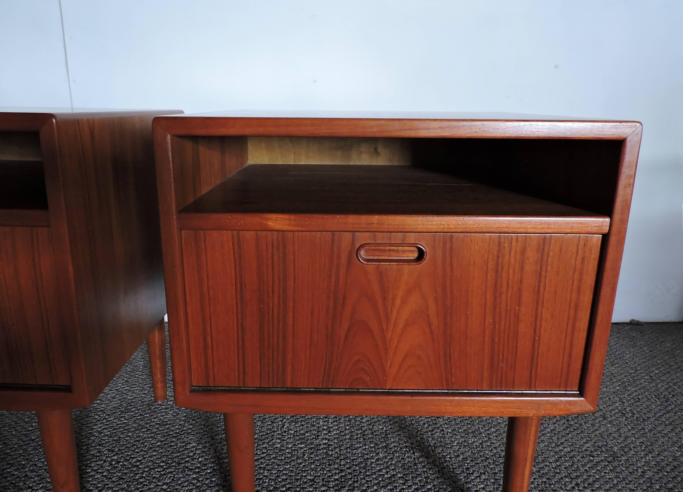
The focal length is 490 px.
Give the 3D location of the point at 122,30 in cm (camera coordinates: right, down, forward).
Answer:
(-48, -47, 107)

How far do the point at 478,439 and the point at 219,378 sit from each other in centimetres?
53

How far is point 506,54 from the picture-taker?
1.10 metres

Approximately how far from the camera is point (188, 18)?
1.06 metres

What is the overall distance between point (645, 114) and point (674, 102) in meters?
0.07

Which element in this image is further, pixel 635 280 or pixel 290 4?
pixel 635 280

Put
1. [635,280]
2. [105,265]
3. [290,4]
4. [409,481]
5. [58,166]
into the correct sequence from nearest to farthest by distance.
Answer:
[58,166], [105,265], [409,481], [290,4], [635,280]

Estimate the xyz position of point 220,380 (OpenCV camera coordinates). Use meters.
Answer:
(-0.14, 0.15, 0.56)

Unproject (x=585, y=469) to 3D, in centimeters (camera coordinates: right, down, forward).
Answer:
(40, 37, 79)

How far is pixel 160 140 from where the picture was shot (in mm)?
475

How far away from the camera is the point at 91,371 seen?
1.90ft

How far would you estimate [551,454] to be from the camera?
0.83m

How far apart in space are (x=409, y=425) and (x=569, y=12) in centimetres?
96

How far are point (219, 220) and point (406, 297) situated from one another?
0.21 m

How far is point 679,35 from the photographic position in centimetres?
111

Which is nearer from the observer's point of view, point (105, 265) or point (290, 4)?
point (105, 265)

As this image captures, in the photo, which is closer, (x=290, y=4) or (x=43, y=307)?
(x=43, y=307)

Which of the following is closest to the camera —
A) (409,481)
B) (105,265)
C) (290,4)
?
(105,265)

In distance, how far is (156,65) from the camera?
109cm

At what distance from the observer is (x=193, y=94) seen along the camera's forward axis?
111 centimetres

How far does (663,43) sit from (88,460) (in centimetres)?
145

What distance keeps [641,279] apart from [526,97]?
0.59 meters

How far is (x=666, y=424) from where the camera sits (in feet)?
2.99
